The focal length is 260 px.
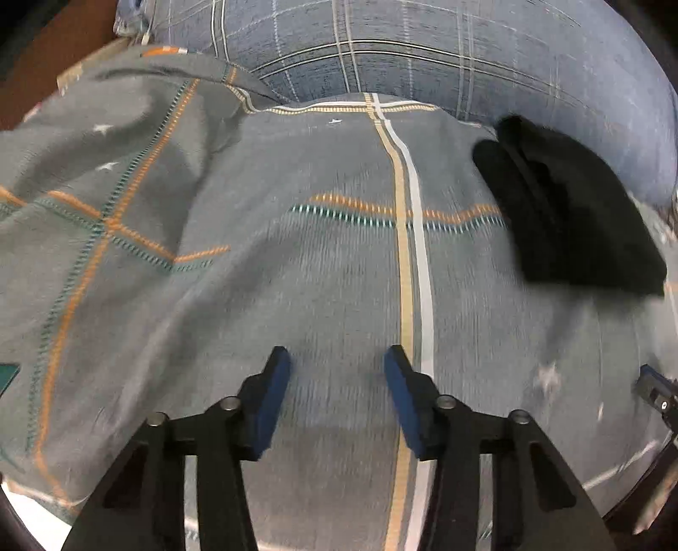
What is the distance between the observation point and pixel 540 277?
0.12 m

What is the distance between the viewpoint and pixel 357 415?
105mm

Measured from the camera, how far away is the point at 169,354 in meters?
0.11

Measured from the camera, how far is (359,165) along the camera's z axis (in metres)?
0.18

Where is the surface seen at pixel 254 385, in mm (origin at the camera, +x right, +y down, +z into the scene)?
(-30, 37, 86)

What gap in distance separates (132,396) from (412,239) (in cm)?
17.8

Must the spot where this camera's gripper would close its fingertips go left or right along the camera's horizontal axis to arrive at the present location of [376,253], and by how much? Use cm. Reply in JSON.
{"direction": "right", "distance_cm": 2.1}

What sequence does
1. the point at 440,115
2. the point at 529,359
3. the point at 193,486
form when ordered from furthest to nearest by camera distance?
the point at 440,115 > the point at 529,359 > the point at 193,486

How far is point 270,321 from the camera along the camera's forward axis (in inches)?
4.92

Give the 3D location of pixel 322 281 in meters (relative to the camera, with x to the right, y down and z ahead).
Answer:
(-0.008, -0.001, 0.134)

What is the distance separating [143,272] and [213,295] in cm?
6.6

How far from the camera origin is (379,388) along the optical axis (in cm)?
11.0

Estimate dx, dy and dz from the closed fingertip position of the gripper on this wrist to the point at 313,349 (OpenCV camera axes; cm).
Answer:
(-1.1, -0.4, -1.1)

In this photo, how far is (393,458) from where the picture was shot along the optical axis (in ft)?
0.31

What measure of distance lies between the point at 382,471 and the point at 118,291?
0.577 feet

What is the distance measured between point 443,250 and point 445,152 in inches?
4.50

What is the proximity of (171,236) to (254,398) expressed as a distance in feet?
0.47

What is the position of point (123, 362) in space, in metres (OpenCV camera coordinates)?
(-0.117, 0.043, 0.102)

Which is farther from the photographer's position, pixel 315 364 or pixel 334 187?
pixel 334 187

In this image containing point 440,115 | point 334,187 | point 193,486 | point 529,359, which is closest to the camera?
point 193,486

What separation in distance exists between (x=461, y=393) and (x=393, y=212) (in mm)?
109

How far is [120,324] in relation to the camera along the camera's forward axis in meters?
0.11

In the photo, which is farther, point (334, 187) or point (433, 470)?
point (334, 187)

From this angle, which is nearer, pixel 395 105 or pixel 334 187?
pixel 334 187

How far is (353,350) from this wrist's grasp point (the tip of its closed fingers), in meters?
0.01

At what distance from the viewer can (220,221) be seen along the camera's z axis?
0.17 metres

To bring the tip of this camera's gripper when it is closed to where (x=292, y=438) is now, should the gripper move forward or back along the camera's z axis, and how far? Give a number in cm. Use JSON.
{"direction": "back", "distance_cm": 3.0}
